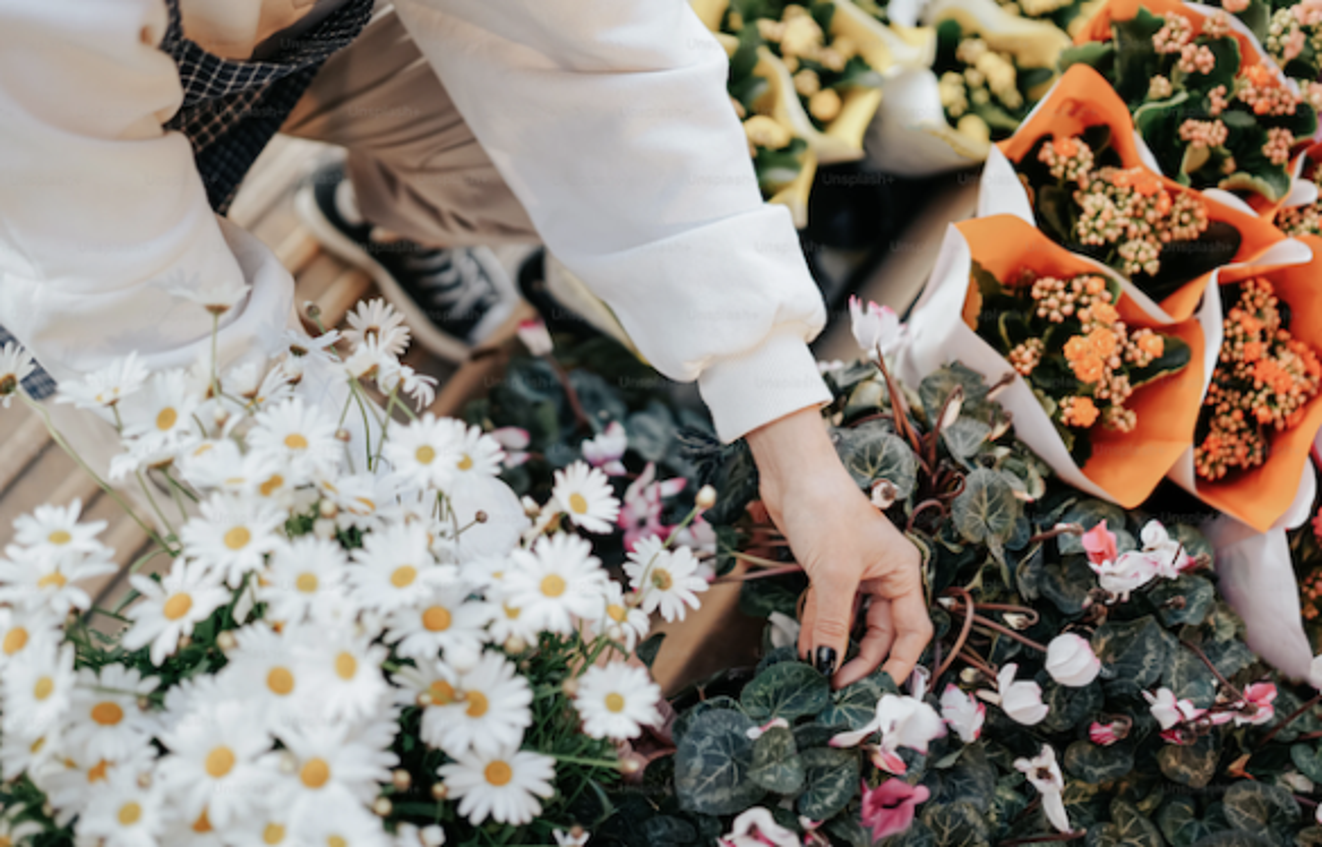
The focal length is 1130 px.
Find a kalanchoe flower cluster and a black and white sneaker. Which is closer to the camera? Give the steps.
Kalanchoe flower cluster: at (1252, 386), depth: about 71.8 cm
Black and white sneaker: at (413, 270), depth: about 104.1 cm
Depths: 71.8 < 104.1
Closer to the camera: kalanchoe flower cluster
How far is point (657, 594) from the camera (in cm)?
50.8
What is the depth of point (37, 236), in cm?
52.1
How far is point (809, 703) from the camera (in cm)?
59.9
